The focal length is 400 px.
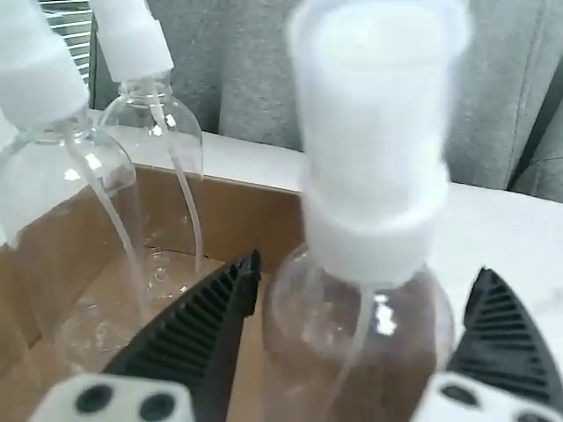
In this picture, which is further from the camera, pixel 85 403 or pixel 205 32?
pixel 205 32

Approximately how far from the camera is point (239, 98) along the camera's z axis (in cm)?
40.3

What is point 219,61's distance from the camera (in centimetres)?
39.5

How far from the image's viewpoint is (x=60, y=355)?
17.3cm

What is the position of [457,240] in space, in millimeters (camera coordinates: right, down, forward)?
(127, 22, 298)

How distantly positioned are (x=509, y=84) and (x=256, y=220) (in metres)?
0.264

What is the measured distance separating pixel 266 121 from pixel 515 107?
0.754ft

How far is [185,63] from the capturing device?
1.349 feet

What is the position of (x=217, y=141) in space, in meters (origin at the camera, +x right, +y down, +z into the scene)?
(-0.070, -0.071, 0.401)

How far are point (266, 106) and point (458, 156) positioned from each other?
0.192 meters

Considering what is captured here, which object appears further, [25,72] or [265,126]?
[265,126]

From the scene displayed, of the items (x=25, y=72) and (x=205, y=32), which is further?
(x=205, y=32)

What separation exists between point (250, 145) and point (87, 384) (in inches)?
13.34

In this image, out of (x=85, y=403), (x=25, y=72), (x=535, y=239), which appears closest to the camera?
(x=85, y=403)

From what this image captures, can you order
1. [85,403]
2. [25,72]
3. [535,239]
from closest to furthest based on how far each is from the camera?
1. [85,403]
2. [25,72]
3. [535,239]

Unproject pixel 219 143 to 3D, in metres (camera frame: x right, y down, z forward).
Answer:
(-0.068, -0.068, 0.397)

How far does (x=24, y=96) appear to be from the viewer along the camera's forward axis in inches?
4.19

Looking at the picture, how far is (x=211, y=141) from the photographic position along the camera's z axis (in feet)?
1.303

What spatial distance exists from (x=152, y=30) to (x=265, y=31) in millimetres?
246

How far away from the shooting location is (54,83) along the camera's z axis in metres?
0.109

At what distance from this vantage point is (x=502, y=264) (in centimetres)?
27.9

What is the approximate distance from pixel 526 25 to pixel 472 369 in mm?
329

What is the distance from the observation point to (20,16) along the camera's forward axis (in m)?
0.100
